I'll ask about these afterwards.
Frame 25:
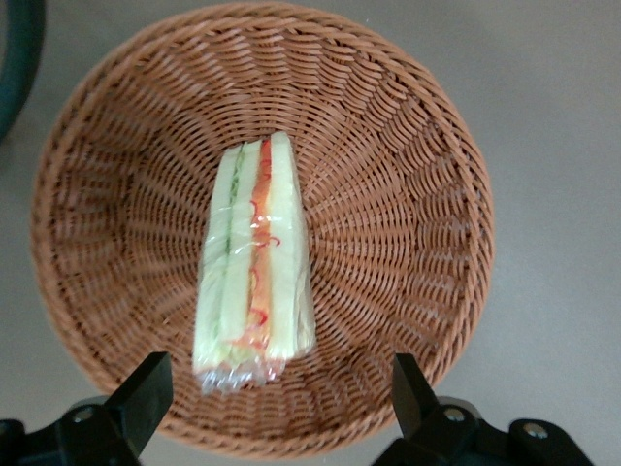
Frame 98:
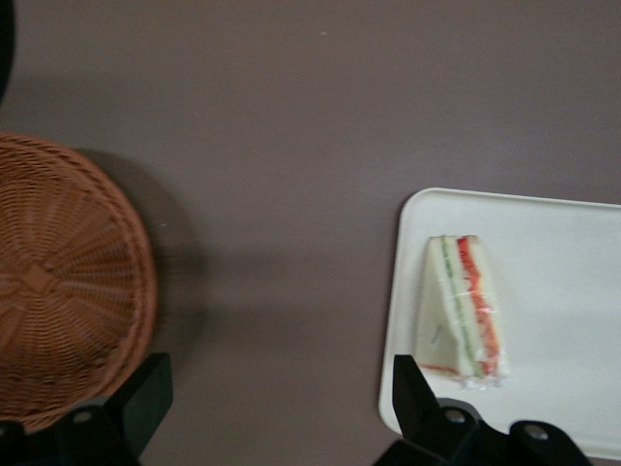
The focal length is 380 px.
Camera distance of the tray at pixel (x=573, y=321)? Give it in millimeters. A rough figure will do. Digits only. 394
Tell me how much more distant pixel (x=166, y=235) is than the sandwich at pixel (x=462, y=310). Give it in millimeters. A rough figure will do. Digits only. 78
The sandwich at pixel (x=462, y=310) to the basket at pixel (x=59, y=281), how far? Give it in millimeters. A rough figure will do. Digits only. 412
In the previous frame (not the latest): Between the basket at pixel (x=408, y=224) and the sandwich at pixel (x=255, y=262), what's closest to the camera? sandwich
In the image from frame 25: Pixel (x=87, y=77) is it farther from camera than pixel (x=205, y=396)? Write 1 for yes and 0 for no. 0
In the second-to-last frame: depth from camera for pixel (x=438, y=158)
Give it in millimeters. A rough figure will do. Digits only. 239
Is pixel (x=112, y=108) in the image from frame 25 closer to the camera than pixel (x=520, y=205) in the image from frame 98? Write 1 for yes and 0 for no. 1
